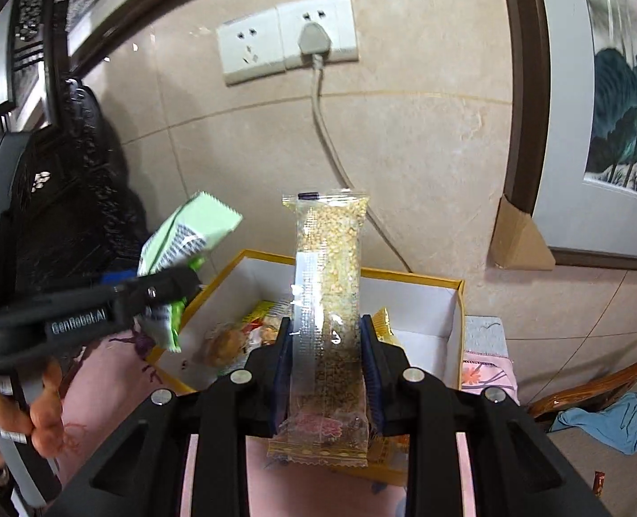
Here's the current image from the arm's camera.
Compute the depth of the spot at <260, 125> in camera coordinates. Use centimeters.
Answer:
The spot at <260, 125> sits about 31.4 centimeters away.
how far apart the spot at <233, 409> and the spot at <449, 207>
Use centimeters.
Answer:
32.6 centimeters
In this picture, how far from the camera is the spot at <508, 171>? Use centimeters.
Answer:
24.8 centimeters, roughly.
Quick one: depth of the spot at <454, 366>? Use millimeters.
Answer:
244 millimeters or so.
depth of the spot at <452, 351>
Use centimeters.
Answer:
28.9 centimeters from the camera.
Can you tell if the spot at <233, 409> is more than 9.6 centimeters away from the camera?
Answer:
nope
